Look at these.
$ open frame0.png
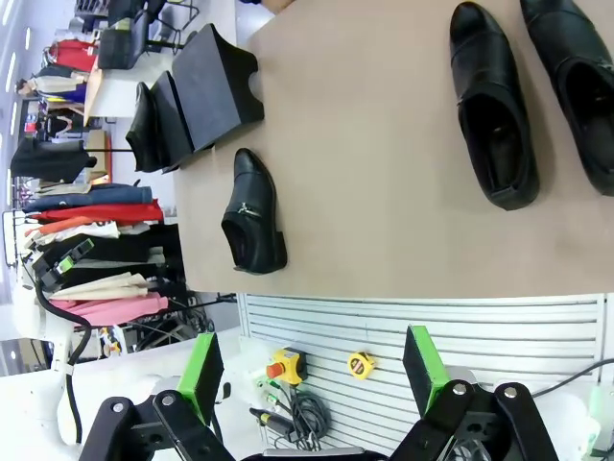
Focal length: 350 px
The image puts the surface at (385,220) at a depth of 0.520 metres.
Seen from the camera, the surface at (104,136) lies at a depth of 5.370 metres.
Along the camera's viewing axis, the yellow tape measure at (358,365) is 0.737 metres out.
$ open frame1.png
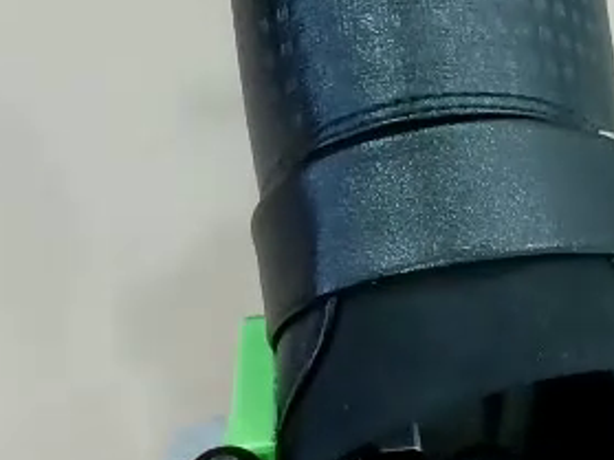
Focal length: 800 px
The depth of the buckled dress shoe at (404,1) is 0.111 metres.
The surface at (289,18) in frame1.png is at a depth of 0.118 metres.
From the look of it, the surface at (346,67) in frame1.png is 0.112 metres from the camera.
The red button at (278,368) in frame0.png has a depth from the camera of 0.863 metres.
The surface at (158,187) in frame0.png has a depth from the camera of 3.525 metres.
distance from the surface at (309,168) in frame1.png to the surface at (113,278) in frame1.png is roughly 0.238 metres
